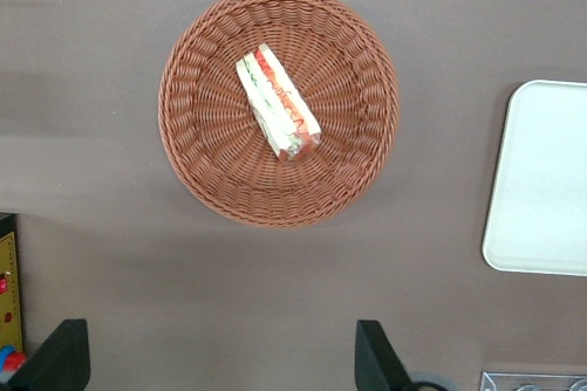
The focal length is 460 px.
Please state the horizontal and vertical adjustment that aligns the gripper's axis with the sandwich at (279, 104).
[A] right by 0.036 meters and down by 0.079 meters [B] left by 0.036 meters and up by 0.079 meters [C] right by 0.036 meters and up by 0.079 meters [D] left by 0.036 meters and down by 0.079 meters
C

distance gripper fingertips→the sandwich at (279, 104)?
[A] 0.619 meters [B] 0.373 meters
B

